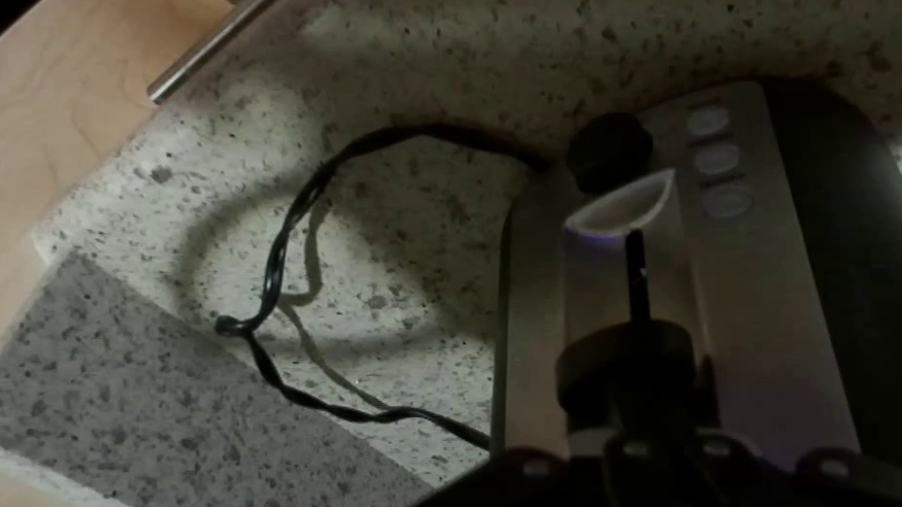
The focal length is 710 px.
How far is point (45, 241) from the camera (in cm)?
34.3
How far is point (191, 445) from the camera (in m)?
0.356
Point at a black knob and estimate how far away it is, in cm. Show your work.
Pixel: (612, 145)
Endpoints: (570, 171), (648, 132)
Apparent size = √((648 − 570)² + (171 − 132)²) = 87 px
Actual size ≈ 2.9 cm
Depth = focal length × actual size ÷ apparent size = 710 × 2.9 ÷ 87 = 23.7 cm
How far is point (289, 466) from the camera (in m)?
0.399
